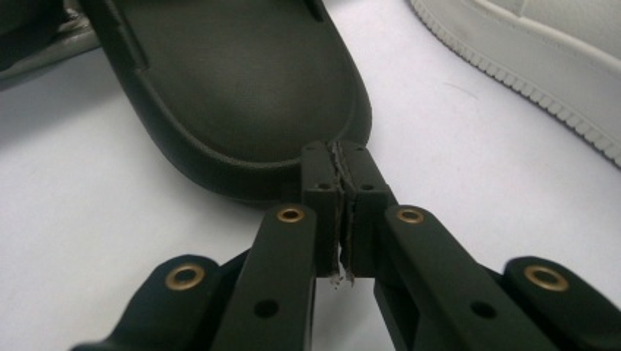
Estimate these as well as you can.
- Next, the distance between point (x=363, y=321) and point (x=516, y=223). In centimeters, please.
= 7.5
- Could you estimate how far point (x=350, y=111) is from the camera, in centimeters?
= 12.4
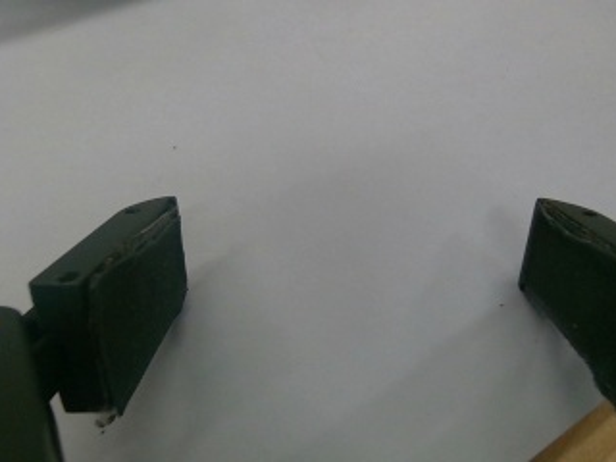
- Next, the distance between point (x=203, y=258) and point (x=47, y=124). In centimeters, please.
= 8.0
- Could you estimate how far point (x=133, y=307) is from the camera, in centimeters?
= 6.4
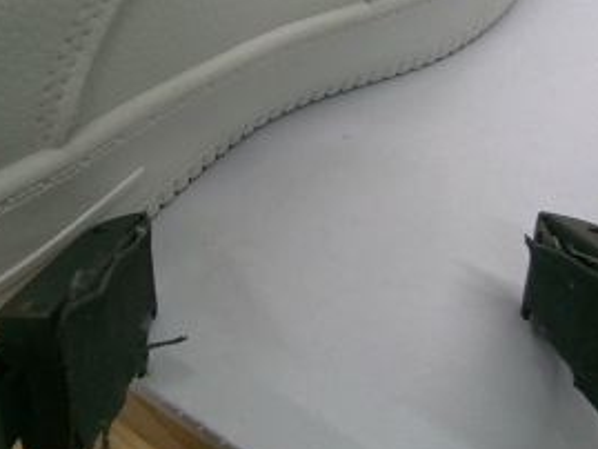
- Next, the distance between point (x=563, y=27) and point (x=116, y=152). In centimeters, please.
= 15.9
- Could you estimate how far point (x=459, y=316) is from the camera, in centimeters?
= 10.4
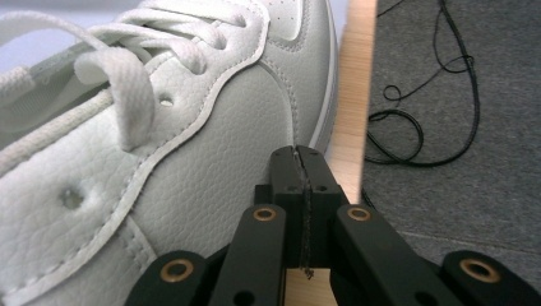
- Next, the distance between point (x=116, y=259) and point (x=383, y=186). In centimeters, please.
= 92.0
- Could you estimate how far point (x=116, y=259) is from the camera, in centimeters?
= 6.7
